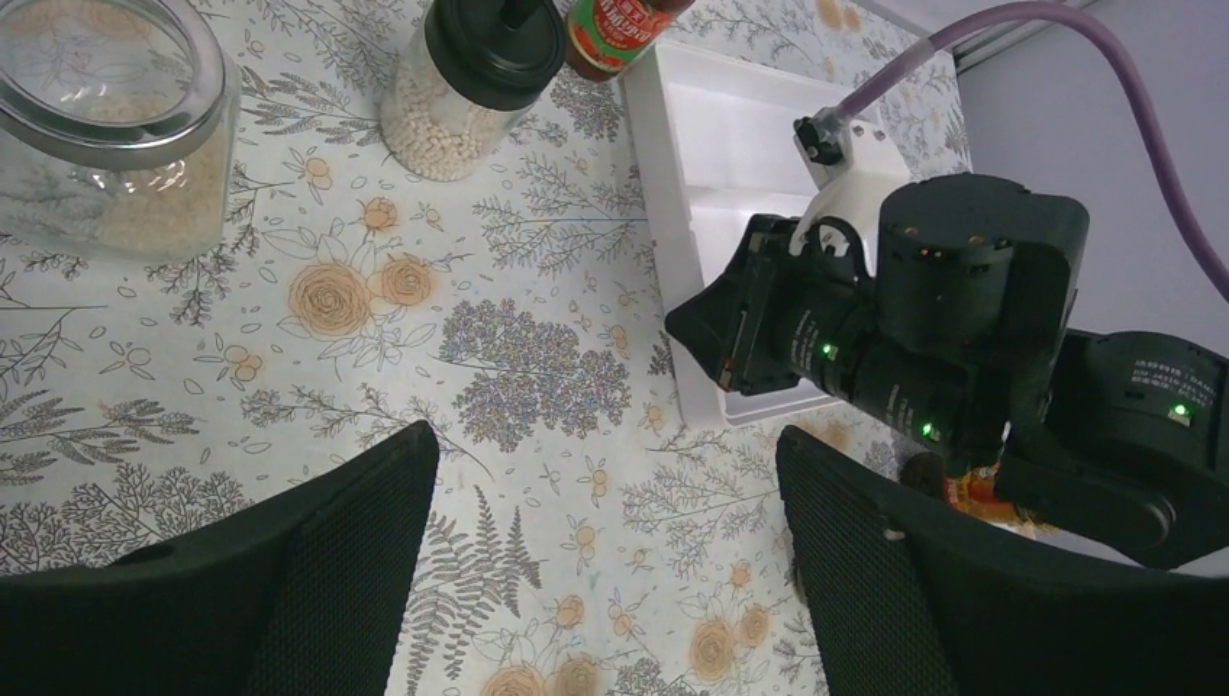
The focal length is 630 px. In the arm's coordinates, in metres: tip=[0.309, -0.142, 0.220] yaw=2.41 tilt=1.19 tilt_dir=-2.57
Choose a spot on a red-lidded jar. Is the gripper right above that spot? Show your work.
Red-lidded jar: at (612, 39)
Spot straight below the gripper: (381, 469)
Error right in the image ≈ 0.106 m
Error up in the image ≈ 0.274 m
Image right, in the arm's axes = (cos(yaw), sin(yaw)) = (cos(2.41), sin(2.41)) = (-0.744, 0.668)
Image up, in the arm's axes = (-sin(yaw), cos(yaw)) = (-0.668, -0.744)
Move = error right × image right + error up × image up = 0.106 × (-0.744, 0.668) + 0.274 × (-0.668, -0.744) = (-0.262, -0.133) m
Target = tip + move = (0.309, -0.142) + (-0.262, -0.133) = (0.047, -0.275) m
Length of the move = √((-0.262)² + (-0.133)²) = 0.294 m
Lined up (within 0.02 m)? 0.294 ≥ 0.02, so no
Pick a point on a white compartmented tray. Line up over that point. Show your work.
White compartmented tray: at (715, 105)
Spot straight below the gripper: (381, 469)
Error right in the image ≈ 0.237 m
Error up in the image ≈ 0.304 m
Image right, in the arm's axes = (cos(yaw), sin(yaw)) = (cos(2.41), sin(2.41)) = (-0.744, 0.668)
Image up, in the arm's axes = (-sin(yaw), cos(yaw)) = (-0.668, -0.744)
Move = error right × image right + error up × image up = 0.237 × (-0.744, 0.668) + 0.304 × (-0.668, -0.744) = (-0.379, -0.068) m
Target = tip + move = (0.309, -0.142) + (-0.379, -0.068) = (-0.070, -0.210) m
Length of the move = √((-0.379)² + (-0.068)²) = 0.385 m
Already lined up (within 0.02 m)? 0.385 ≥ 0.02, so no
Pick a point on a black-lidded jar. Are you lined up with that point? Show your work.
Black-lidded jar: at (480, 65)
Spot straight below the gripper: (381, 469)
Error right in the image ≈ 0.000 m
Error up in the image ≈ 0.171 m
Image right, in the arm's axes = (cos(yaw), sin(yaw)) = (cos(2.41), sin(2.41)) = (-0.744, 0.668)
Image up, in the arm's axes = (-sin(yaw), cos(yaw)) = (-0.668, -0.744)
Move = error right × image right + error up × image up = 0.000 × (-0.744, 0.668) + 0.171 × (-0.668, -0.744) = (-0.114, -0.127) m
Target = tip + move = (0.309, -0.142) + (-0.114, -0.127) = (0.195, -0.269) m
Length of the move = √((-0.114)² + (-0.127)²) = 0.171 m
Lined up (within 0.02 m)? 0.171 ≥ 0.02, so no
